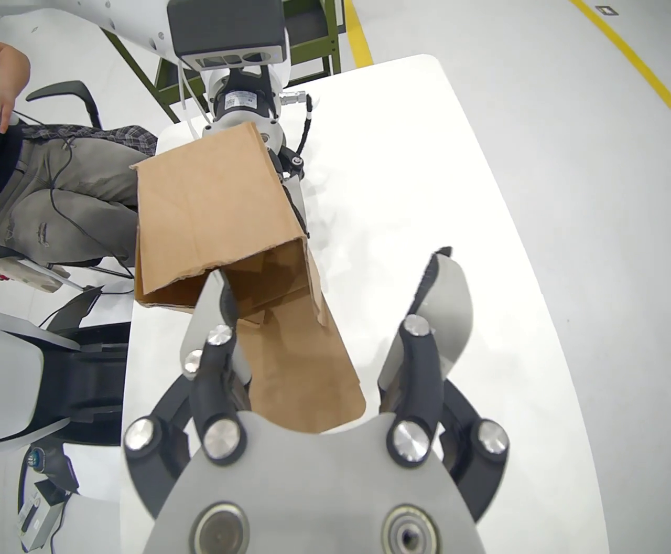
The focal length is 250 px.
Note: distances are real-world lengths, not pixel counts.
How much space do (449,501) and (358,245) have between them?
13.07 inches

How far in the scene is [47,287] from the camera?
2.691 feet

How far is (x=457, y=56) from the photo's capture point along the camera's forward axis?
128.1cm

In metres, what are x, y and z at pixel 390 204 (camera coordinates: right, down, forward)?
(0.102, -0.094, 0.380)

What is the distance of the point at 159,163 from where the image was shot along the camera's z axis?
14.0cm

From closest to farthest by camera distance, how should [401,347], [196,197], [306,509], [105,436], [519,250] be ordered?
1. [306,509]
2. [401,347]
3. [196,197]
4. [519,250]
5. [105,436]

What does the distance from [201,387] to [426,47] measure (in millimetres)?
1896

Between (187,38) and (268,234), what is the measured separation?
0.14m

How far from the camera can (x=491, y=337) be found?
29.7 centimetres

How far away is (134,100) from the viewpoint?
62.81 inches

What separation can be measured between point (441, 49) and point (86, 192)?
1.78 meters

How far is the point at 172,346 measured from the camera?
38.0 cm

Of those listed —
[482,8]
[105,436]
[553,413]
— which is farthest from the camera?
[482,8]

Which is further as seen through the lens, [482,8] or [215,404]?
[482,8]

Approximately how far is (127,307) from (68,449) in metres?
0.39

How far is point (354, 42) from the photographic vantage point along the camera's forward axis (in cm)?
143.3

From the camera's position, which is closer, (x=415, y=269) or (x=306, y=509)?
(x=306, y=509)

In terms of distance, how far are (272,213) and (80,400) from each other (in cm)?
87.4

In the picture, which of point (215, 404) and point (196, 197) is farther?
point (196, 197)

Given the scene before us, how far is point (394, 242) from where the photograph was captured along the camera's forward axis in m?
0.36

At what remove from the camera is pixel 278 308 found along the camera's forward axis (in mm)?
351

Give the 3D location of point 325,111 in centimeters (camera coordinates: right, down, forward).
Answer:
(0.5, -29.0, 46.3)

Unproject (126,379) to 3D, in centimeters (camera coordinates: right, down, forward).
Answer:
(-30.5, 17.7, 37.8)
